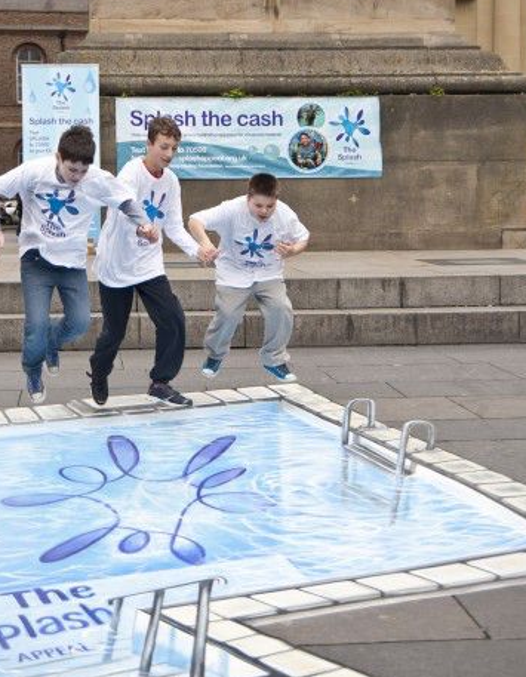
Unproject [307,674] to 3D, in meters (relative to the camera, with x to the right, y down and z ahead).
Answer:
(0.12, 0.91, 3.63)

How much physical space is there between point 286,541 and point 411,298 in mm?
6592

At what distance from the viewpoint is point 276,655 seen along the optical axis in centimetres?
380

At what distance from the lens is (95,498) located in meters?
5.77

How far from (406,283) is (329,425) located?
13.6 feet

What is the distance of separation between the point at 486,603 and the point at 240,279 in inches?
184

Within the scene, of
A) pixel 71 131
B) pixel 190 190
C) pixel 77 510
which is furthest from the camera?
pixel 190 190

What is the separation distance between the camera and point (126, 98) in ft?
46.9

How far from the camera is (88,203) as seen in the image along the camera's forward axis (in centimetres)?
784

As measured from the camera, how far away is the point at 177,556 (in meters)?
4.88

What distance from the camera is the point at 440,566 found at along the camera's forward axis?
4712 millimetres

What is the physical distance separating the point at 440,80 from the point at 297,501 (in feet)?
32.3

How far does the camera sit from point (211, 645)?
12.7 feet

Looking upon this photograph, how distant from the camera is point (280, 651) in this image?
384 cm

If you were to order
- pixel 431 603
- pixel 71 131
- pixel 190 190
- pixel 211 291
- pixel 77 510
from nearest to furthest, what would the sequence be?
pixel 431 603
pixel 77 510
pixel 71 131
pixel 211 291
pixel 190 190

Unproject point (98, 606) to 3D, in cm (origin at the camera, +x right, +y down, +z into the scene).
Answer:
(-53, 86, 427)

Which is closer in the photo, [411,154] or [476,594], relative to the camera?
[476,594]

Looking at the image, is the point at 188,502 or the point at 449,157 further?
the point at 449,157

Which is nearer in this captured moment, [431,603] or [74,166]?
[431,603]

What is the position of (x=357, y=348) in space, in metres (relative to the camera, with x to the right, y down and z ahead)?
(0.79, 0.09, 11.10)

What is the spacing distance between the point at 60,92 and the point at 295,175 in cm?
268

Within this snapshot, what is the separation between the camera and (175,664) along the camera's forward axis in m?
3.72

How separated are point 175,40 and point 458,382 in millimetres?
7092
